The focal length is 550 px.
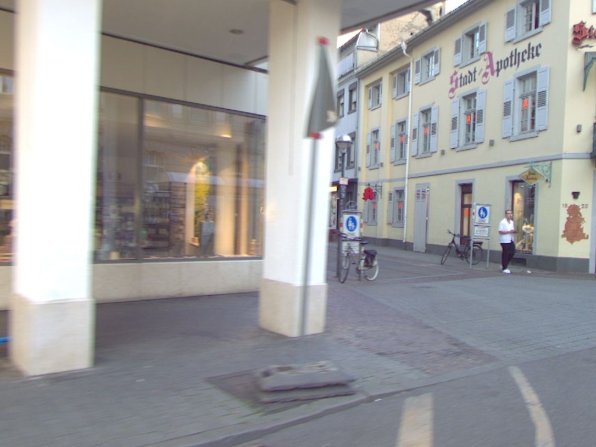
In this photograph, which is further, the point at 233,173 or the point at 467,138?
the point at 467,138

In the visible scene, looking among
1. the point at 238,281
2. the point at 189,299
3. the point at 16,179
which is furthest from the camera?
the point at 16,179

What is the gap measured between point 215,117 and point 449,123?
15947 millimetres

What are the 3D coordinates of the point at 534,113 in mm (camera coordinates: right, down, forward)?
(8846, -3958, 20305)

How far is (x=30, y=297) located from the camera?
4983 mm

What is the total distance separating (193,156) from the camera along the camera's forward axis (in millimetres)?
14961

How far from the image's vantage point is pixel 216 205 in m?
11.8

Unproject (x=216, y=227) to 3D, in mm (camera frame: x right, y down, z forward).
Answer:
(-1759, 93, 11759)

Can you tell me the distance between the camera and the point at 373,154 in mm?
32951

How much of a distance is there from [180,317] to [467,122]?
1852 centimetres

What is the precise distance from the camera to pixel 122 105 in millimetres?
9605

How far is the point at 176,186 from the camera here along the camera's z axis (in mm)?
16133

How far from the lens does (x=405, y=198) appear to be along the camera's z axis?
28.7 m

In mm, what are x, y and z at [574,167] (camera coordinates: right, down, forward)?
(8953, -1745, 17535)

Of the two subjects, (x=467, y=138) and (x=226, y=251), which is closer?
(x=226, y=251)

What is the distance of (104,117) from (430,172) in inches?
734

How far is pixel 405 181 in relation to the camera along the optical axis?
28.9 meters

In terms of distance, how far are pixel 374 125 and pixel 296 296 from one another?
27.2 m

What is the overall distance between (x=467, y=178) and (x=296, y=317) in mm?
17687

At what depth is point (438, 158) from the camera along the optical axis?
81.7 ft

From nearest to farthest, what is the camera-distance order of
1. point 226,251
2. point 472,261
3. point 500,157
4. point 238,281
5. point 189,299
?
point 189,299, point 238,281, point 226,251, point 472,261, point 500,157

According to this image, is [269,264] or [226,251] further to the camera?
[226,251]

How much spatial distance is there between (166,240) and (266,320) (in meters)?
8.95
